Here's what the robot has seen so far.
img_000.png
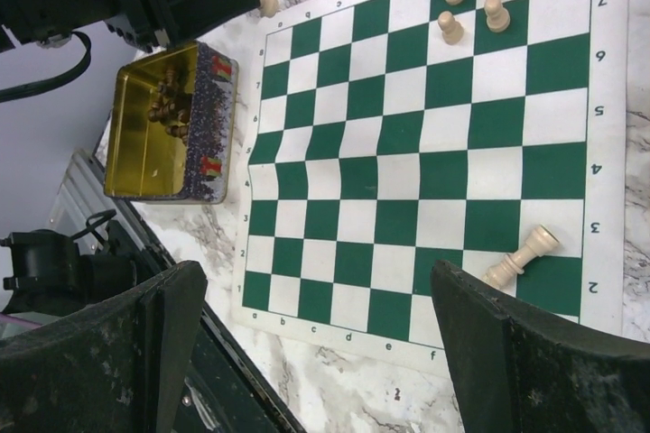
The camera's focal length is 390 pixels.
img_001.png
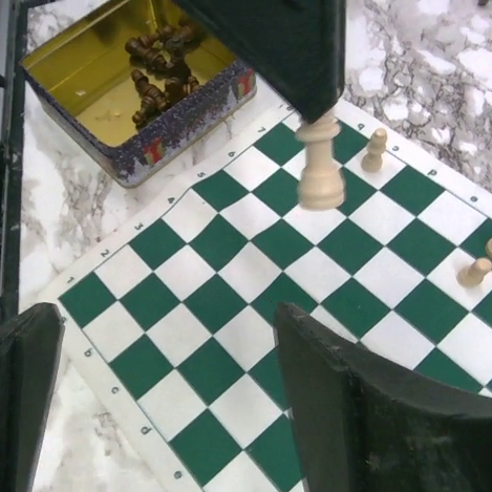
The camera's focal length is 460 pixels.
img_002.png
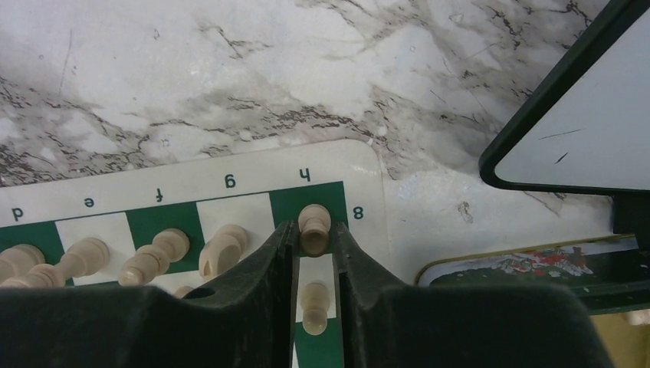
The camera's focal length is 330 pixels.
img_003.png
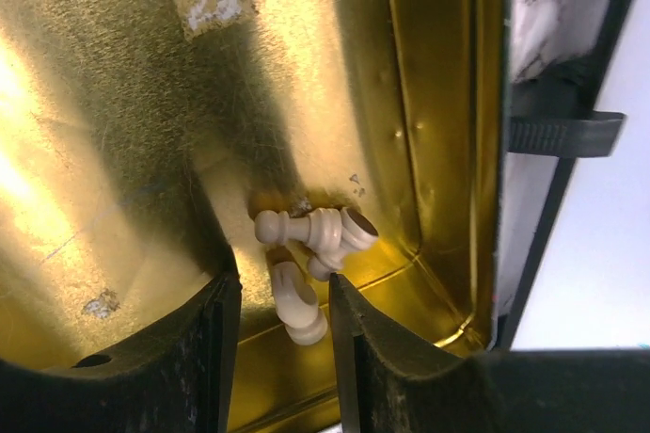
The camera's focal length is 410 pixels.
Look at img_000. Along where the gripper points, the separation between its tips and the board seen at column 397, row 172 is 15.4 centimetres.
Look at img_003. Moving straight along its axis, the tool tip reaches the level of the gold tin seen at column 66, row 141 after 0.6 centimetres.
